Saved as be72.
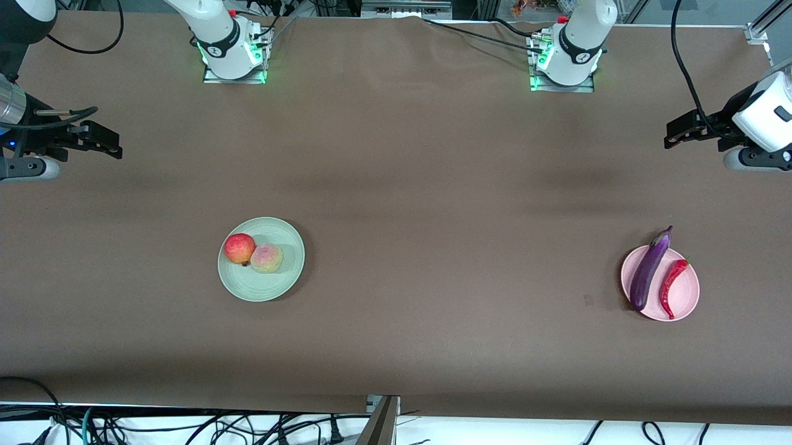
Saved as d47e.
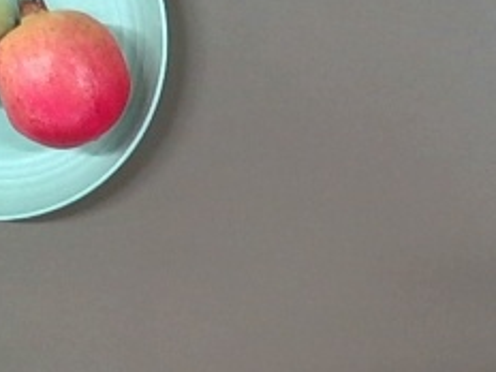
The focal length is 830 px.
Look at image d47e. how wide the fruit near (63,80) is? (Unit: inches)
approximately 2.9 inches

